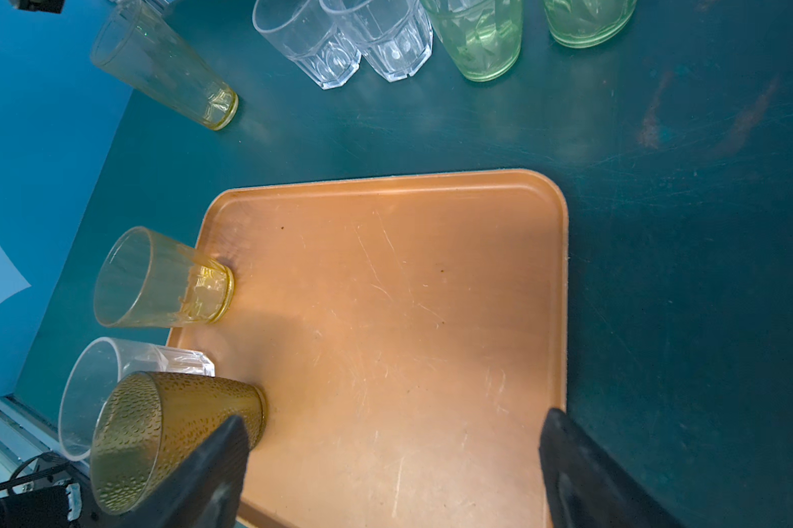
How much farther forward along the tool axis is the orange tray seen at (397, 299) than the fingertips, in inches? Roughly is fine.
~6 in
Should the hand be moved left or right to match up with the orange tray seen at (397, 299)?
right
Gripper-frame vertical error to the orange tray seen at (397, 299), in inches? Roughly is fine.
down by 3 in
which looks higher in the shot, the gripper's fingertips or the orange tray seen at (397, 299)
the orange tray seen at (397, 299)
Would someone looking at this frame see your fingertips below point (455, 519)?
no
